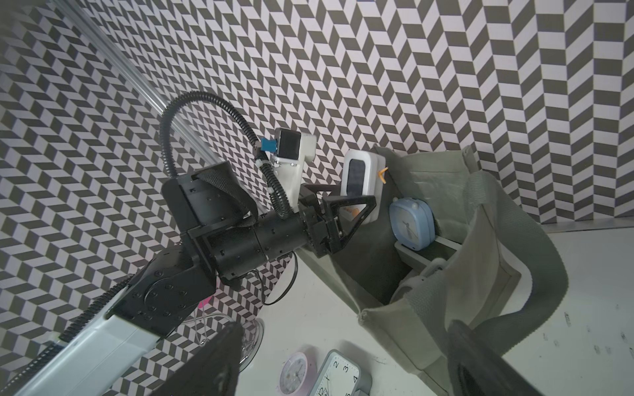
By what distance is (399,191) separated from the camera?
41.5 cm

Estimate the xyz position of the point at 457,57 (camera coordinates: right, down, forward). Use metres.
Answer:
(0.199, -0.200, 0.329)

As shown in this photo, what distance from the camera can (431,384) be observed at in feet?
1.143

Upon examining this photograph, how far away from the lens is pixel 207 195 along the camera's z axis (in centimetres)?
22.0

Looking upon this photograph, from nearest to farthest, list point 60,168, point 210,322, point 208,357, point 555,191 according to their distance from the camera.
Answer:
1. point 208,357
2. point 555,191
3. point 60,168
4. point 210,322

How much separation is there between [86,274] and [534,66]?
95.2cm

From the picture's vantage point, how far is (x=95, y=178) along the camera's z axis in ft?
1.874

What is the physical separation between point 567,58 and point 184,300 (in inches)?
20.71

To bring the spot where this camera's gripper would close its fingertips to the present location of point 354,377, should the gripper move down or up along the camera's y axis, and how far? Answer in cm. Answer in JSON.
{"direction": "down", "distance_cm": 25.0}

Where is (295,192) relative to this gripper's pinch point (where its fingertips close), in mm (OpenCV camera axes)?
(-34, -61, 172)

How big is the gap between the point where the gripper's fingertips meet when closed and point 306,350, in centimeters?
52.6

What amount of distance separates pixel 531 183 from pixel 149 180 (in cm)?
93.5

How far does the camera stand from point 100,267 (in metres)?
0.557

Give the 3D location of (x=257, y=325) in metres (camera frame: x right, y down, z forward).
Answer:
(-0.209, 0.367, 0.707)

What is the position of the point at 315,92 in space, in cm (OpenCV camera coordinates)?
(-1.6, -21.2, 46.0)

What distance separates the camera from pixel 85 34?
57.7cm

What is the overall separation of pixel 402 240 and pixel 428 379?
207 millimetres

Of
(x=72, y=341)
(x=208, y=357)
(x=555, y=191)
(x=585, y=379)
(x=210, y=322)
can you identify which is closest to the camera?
(x=208, y=357)

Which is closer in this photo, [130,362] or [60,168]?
[130,362]

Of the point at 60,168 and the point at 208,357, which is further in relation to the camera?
the point at 60,168

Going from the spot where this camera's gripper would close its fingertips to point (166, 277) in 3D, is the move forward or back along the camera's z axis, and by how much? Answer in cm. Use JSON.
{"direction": "forward", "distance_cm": 11.9}

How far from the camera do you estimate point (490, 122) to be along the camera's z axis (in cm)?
36.3

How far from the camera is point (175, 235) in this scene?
0.705 m

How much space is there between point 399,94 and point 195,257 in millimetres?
394

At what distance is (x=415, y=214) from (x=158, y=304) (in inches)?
14.28

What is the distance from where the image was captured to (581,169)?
351 millimetres

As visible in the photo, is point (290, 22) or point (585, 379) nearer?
point (585, 379)
